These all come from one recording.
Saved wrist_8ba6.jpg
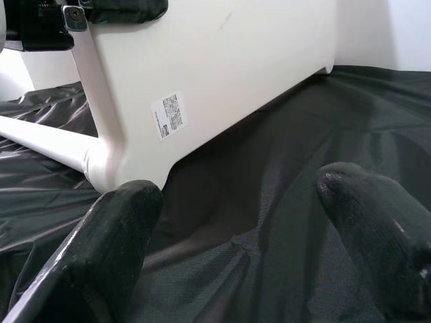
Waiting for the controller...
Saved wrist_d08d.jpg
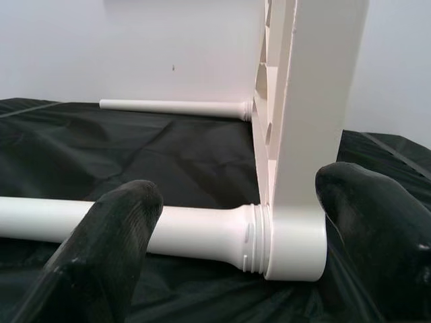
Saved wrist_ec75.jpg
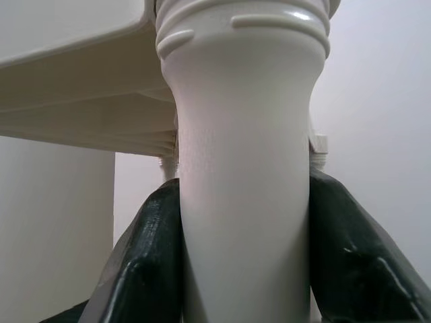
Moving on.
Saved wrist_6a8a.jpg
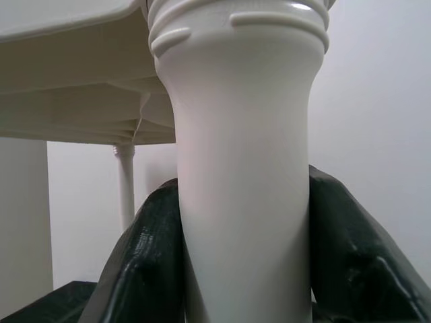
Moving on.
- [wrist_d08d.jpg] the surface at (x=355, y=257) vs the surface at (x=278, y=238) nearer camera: the surface at (x=355, y=257)
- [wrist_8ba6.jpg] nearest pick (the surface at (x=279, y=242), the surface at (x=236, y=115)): the surface at (x=279, y=242)
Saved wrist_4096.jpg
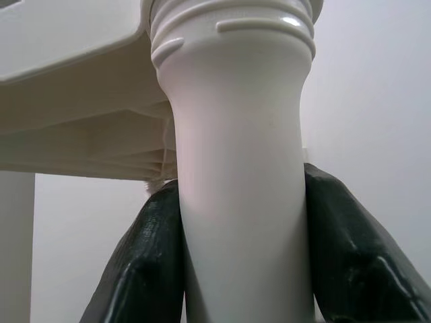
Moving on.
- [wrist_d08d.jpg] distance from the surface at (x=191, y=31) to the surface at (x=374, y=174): 590 mm
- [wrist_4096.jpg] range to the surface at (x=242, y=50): 61 mm
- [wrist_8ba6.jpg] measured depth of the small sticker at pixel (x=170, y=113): 212 mm
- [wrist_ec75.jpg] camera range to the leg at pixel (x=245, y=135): 63 mm
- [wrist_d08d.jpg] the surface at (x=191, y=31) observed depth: 587 mm
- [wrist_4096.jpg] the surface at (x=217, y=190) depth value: 67 mm
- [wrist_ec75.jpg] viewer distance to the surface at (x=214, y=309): 65 mm
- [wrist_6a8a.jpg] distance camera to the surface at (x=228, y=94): 61 mm
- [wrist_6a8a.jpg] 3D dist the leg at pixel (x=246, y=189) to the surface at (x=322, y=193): 20 mm
